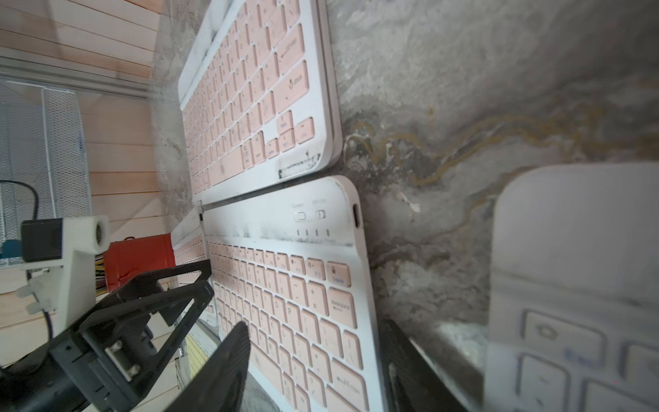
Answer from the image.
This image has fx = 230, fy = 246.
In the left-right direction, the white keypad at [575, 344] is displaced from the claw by 6.5 cm to the right.
